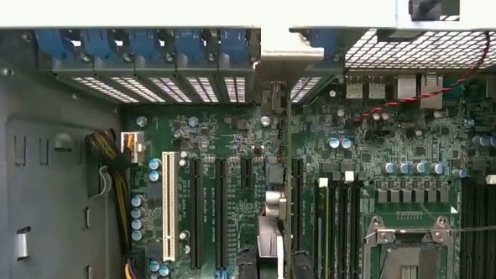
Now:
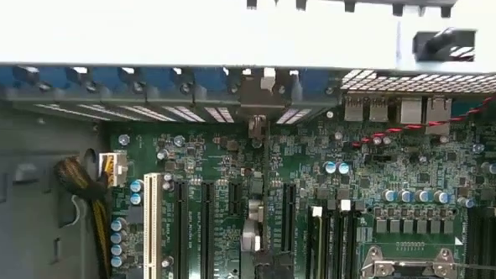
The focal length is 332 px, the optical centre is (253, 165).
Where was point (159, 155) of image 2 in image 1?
[175, 135]
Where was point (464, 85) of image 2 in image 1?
[454, 59]
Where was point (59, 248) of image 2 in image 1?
[88, 216]
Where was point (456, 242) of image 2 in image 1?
[452, 210]
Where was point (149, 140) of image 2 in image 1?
[165, 121]
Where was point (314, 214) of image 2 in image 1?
[320, 185]
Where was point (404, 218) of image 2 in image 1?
[403, 189]
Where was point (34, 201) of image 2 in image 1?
[69, 169]
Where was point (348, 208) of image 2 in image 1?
[352, 179]
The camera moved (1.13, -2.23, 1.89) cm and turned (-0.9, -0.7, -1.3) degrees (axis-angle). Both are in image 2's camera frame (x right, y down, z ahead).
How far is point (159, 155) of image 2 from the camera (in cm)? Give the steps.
In image 1: (175, 135)
Lens distortion: small
Corrected for the turn = (175, 135) rotated by (0.9, 0.7, 1.3) degrees = (180, 128)
Disparity in y = 128 - 155 = -27 px
Pixels from centre = 128 - 165 = -37 px
Depth = (focal length × move down - pixels from centre × move ahead) / disparity = (332 × (-2.23) - (-37) × 1.89) / (-27) = (-740.36 - (-69.93)) / (-27) = -670.43 / (-27) = 24.8 cm
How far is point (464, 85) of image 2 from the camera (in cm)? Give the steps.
In image 1: (454, 59)
Lens distortion: small
Corrected for the turn = (454, 59) rotated by (0.9, 0.7, 1.3) degrees = (463, 57)
Disparity in y = 57 - 85 = -28 px
Pixels from centre = 57 - 165 = -108 px
Depth = (focal length × move down - pixels from centre × move ahead) / disparity = (332 × (-2.23) - (-108) × 1.89) / (-28) = (-740.36 - (-204.12)) / (-28) = -536.24 / (-28) = 19.2 cm
